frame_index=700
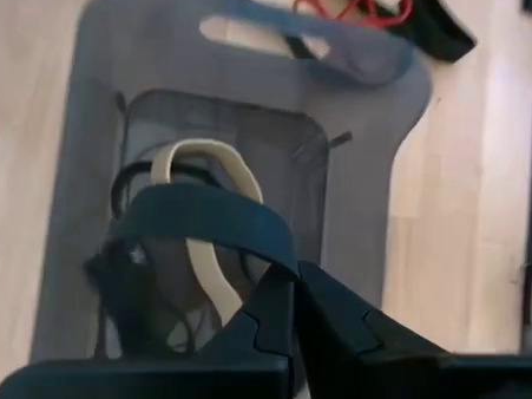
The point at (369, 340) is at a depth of 6 cm.
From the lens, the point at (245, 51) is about 22 cm away.
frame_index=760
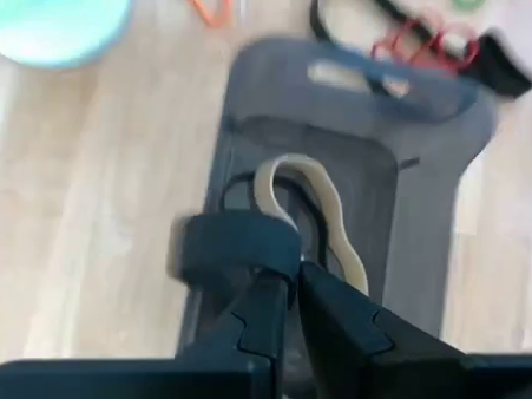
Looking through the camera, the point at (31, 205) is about 23 cm away.
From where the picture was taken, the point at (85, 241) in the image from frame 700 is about 19 cm away.
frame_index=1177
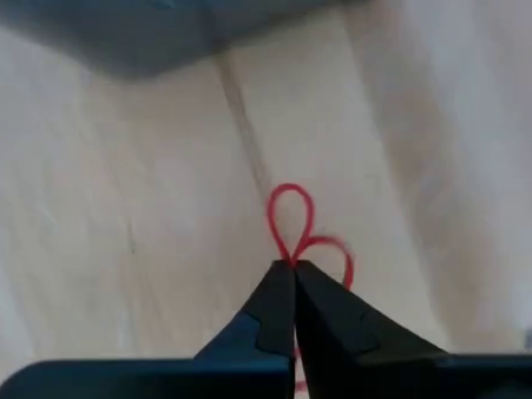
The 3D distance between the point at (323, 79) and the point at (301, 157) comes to 3 cm.
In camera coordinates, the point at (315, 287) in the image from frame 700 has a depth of 9 cm.
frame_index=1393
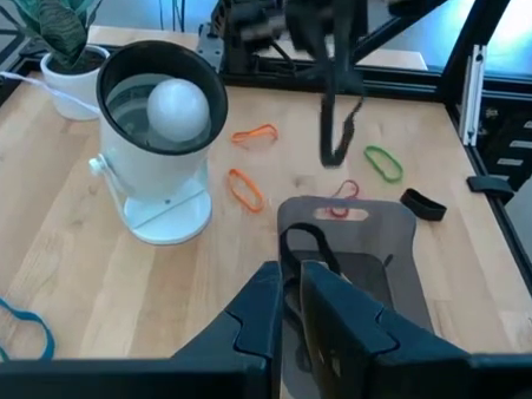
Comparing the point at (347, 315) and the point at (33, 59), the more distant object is the point at (33, 59).
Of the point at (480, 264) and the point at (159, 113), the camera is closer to the point at (159, 113).
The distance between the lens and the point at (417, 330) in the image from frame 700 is 24 cm.
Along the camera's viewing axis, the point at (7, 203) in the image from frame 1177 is 13 cm out.
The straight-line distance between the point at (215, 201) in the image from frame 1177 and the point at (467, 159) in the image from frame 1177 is 9 cm.
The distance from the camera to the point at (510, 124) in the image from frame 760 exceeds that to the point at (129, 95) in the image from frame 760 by 5 cm.
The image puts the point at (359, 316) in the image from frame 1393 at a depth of 7 cm.
